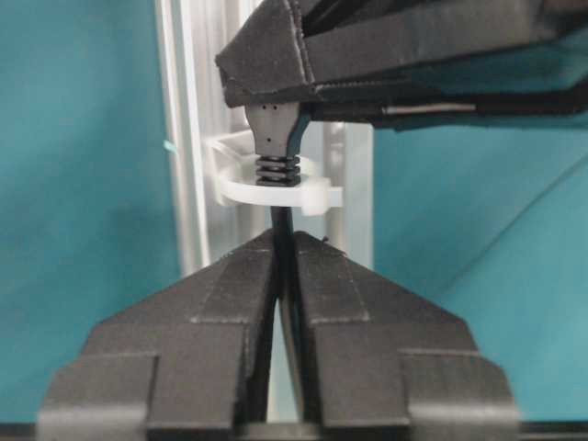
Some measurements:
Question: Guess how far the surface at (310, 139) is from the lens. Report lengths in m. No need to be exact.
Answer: Approximately 0.18 meters.

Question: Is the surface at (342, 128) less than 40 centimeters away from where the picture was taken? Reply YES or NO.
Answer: YES

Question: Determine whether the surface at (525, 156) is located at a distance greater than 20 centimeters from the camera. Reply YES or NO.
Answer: YES

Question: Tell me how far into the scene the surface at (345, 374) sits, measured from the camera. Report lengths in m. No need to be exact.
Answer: The surface at (345, 374) sits about 0.07 meters away.

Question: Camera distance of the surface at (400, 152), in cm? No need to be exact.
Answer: 23 centimeters, roughly.

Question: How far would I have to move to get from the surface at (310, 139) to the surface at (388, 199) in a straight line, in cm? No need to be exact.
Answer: 7 centimeters

